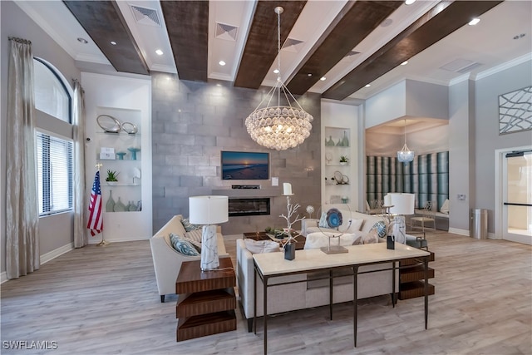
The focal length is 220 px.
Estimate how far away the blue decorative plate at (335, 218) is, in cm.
247.1
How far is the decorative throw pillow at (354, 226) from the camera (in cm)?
432.8
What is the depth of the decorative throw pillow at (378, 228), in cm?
333.4
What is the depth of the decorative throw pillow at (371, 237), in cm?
290.6
